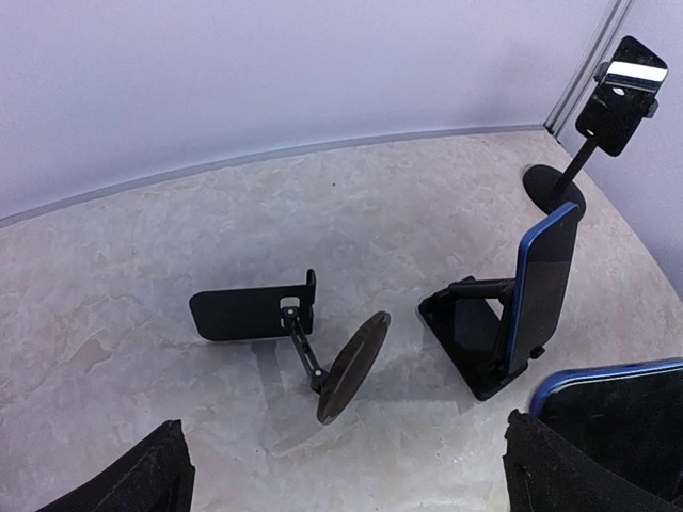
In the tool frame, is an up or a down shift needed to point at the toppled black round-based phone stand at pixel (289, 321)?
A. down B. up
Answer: A
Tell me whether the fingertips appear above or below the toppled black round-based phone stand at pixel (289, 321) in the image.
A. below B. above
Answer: A
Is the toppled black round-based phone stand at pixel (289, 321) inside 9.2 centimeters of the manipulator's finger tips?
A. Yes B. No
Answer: B
